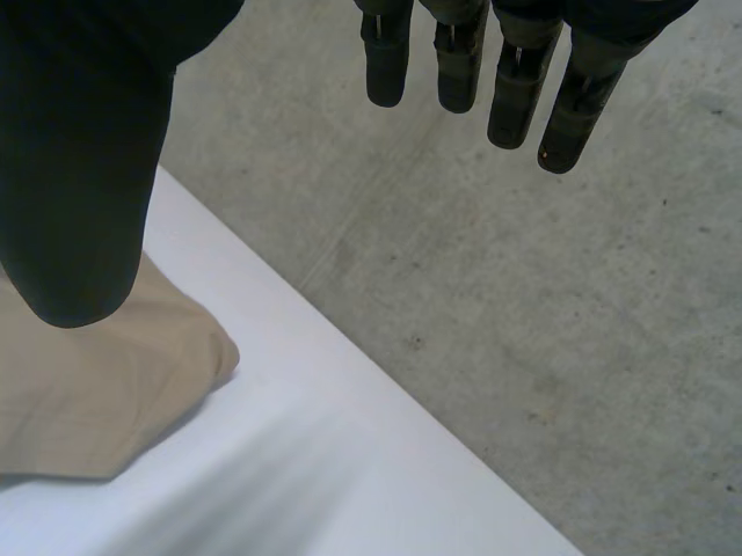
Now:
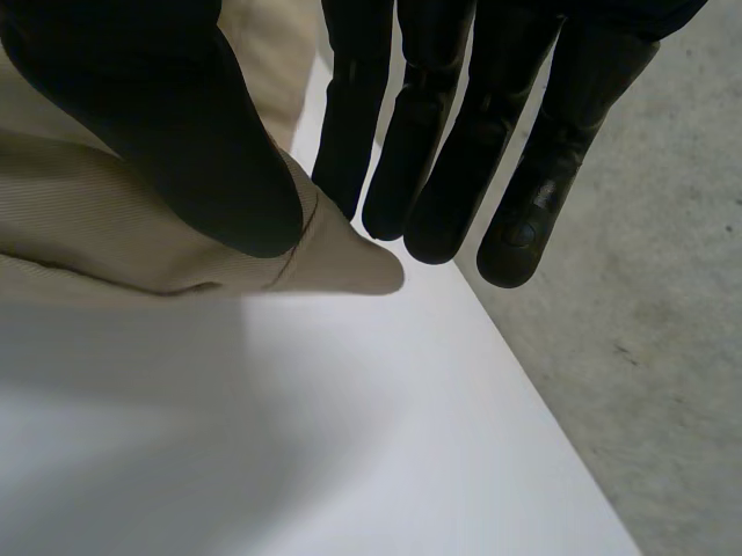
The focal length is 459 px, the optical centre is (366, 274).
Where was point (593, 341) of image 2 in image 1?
[511, 414]
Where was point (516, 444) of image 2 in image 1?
[484, 531]
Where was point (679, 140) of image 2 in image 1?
[527, 255]
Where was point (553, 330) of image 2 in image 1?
[481, 412]
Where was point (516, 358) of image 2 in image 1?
[460, 441]
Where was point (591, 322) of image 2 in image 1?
[506, 400]
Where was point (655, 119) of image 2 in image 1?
[506, 242]
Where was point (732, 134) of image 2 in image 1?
[559, 247]
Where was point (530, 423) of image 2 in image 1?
[487, 501]
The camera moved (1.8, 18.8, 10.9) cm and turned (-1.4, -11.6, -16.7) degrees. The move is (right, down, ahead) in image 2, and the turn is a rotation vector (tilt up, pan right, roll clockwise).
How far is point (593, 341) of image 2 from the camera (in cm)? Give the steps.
Match in image 1: (511, 414)
Lens distortion: small
Corrected for the turn = (511, 414) rotated by (1.4, 11.6, 16.7) degrees = (568, 465)
Parallax in y = 465 − 341 = 124 px
Pixels from centre = 465 − 274 = 191 px
Depth = (focal length × move down − pixels from centre × move ahead) ÷ parallax = (459 × 18.8 − 191 × 10.9) ÷ 124 = (8629.2 − 2081.9) ÷ 124 = 6547.3 ÷ 124 = 52.8 cm
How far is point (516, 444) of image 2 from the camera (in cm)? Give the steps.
Match in image 1: (484, 531)
Lens distortion: small
Corrected for the turn = (484, 531) rotated by (1.4, 11.6, 16.7) degrees = (502, 569)
Parallax in y = 569 − 444 = 125 px
Pixels from centre = 569 − 274 = 295 px
Depth = (focal length × move down − pixels from centre × move ahead) ÷ parallax = (459 × 18.8 − 295 × 10.9) ÷ 125 = (8629.2 − 3215.5) ÷ 125 = 5413.7 ÷ 125 = 43.3 cm
